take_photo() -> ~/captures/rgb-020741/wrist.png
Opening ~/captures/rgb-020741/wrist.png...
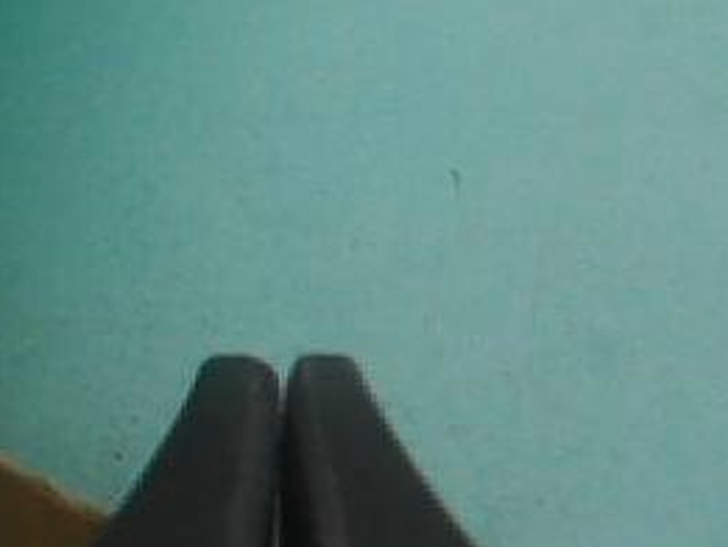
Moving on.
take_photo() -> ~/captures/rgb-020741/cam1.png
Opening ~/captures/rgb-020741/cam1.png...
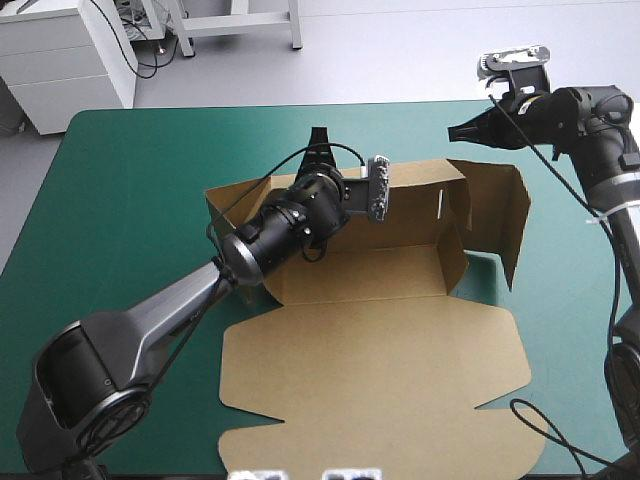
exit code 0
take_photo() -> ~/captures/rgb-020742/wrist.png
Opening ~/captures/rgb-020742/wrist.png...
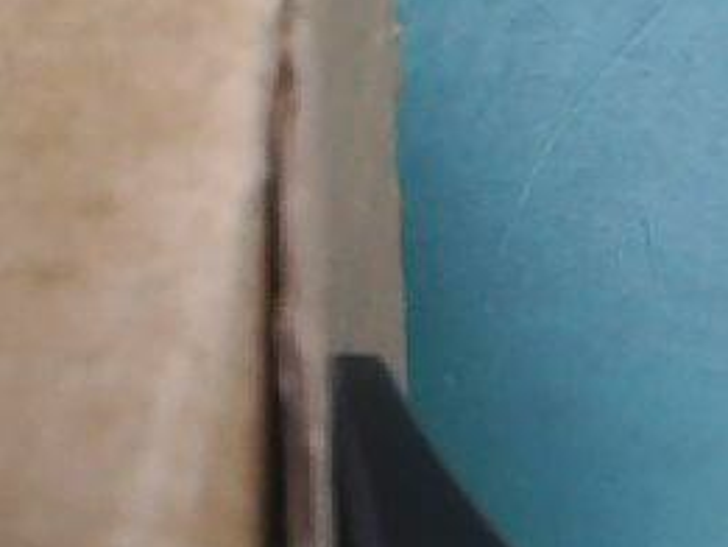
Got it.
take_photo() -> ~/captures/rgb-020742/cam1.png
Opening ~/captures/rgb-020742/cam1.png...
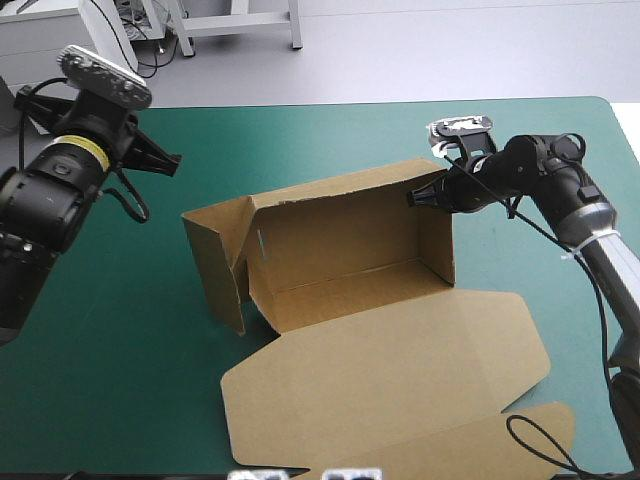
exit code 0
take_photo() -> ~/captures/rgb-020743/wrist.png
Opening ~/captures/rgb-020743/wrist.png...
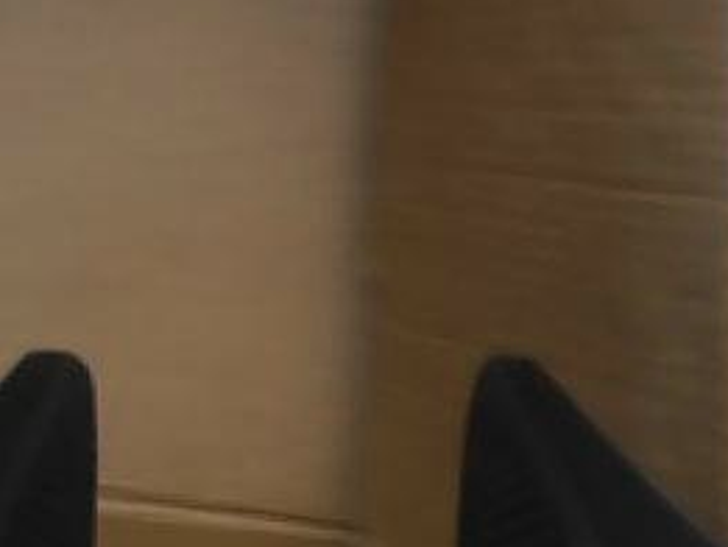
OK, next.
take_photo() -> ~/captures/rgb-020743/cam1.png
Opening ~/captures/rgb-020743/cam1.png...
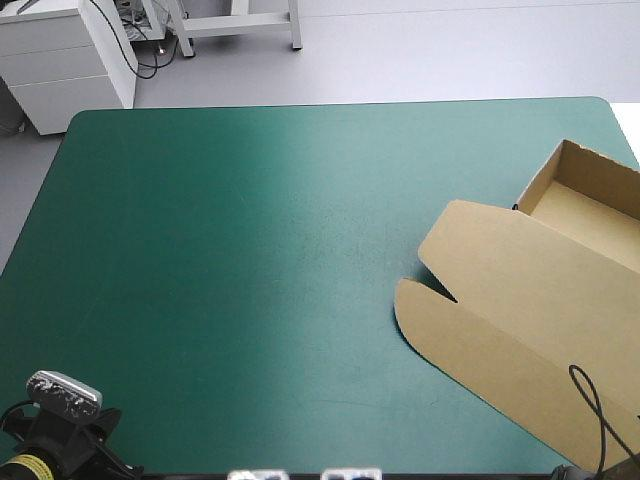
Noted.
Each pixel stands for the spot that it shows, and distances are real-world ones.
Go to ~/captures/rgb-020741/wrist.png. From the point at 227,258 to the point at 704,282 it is thirteen centimetres.
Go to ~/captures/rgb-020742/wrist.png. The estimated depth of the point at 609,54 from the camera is twenty-eight centimetres.
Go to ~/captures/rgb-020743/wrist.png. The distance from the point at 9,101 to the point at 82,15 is three centimetres.
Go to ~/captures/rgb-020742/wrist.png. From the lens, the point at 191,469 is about eight centimetres away.
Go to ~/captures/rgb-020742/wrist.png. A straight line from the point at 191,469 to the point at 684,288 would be twenty-one centimetres long.
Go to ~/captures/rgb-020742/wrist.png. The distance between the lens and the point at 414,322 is twenty-eight centimetres.
